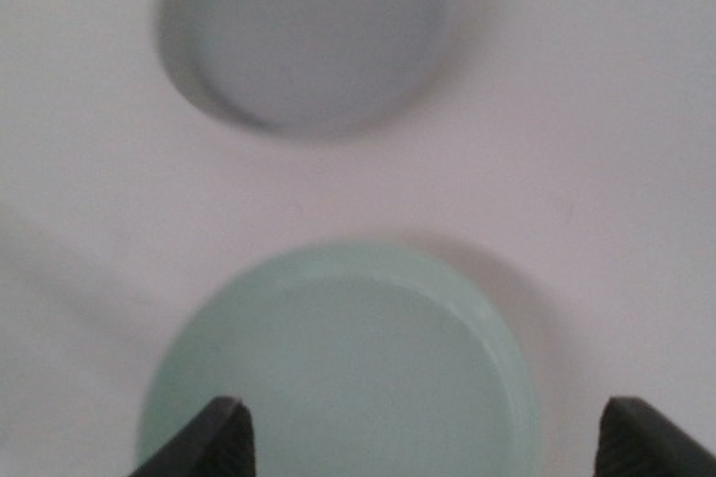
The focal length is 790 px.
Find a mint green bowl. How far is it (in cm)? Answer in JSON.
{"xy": [347, 398], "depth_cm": 37.3}
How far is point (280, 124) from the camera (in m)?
0.455
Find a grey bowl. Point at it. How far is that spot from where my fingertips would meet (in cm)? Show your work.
Where the fingertips would meet: at (420, 458), depth: about 11.9 cm
Grey bowl: at (308, 23), depth: about 48.1 cm
Ahead = object depth - fingertip depth = 48.1 - 11.9 = 36.2 cm
Right of the fingertips: about -4.5 cm
Down from the fingertips: about -16.5 cm
Straight-line distance = sqrt(ahead^2 + right^2 + down^2) = sqrt(36.2^2 + (-4.5)^2 + (-16.5)^2) = 40.0 cm
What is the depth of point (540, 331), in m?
0.373
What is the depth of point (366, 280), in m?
0.397
